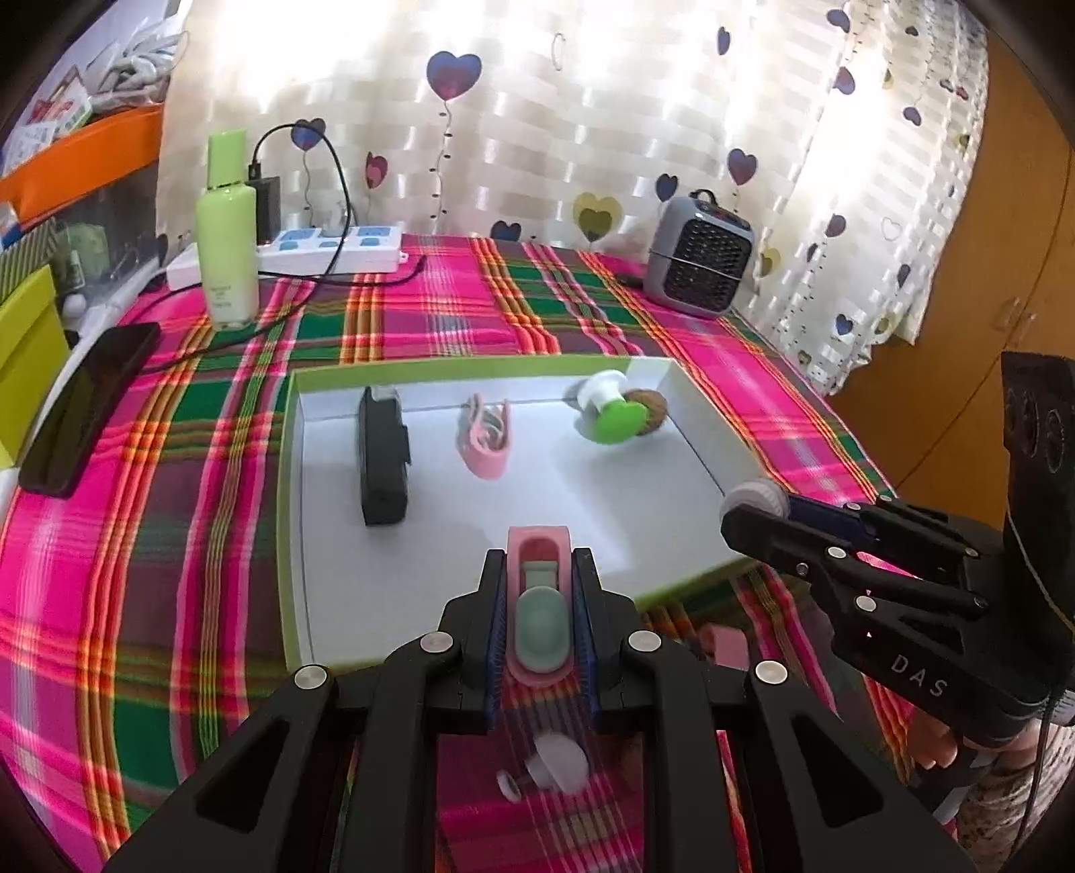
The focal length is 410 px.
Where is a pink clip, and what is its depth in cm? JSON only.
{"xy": [487, 434], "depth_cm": 20.5}
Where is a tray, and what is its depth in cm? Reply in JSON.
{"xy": [360, 589], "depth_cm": 15.3}
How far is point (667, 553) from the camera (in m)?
0.20
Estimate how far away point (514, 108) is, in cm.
35.9
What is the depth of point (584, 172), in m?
0.46
